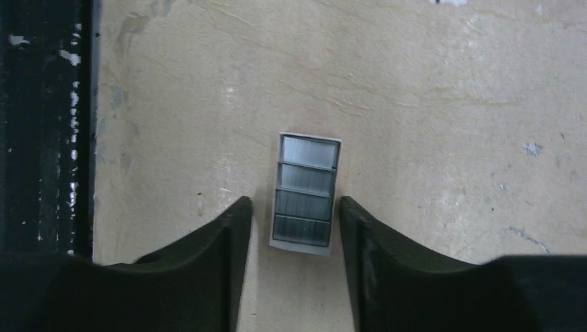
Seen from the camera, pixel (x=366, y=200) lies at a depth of 15.2cm.
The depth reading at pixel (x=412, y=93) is 14.6cm.
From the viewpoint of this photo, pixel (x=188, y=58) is 15.7cm away.
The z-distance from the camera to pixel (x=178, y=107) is 15.9cm.
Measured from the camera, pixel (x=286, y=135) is 14.5cm away.
